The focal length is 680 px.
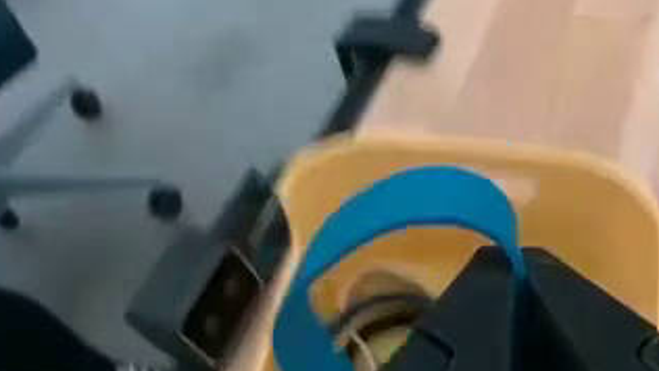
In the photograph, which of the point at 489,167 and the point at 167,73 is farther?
the point at 167,73

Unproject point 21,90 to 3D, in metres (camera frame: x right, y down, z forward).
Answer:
(-0.696, -0.222, 1.680)

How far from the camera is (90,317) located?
4.217ft

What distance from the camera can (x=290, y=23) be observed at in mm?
1612

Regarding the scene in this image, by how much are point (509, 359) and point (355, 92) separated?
0.324 m

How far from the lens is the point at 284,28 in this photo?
1.612 metres

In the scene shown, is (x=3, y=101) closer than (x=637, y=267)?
No

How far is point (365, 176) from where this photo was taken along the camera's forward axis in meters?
0.269

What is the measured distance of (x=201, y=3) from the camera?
172.6 centimetres

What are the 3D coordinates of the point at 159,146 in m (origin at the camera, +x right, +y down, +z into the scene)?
(-0.345, -0.082, 1.482)

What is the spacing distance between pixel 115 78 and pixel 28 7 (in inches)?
16.66

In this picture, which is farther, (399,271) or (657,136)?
(657,136)

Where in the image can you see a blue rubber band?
[378,249]

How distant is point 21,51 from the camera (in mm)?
1030

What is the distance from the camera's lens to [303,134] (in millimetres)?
1413

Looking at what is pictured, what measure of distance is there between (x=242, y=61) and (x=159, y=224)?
16.97 inches

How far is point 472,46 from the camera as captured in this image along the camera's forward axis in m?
0.383

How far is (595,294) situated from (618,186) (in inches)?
6.30
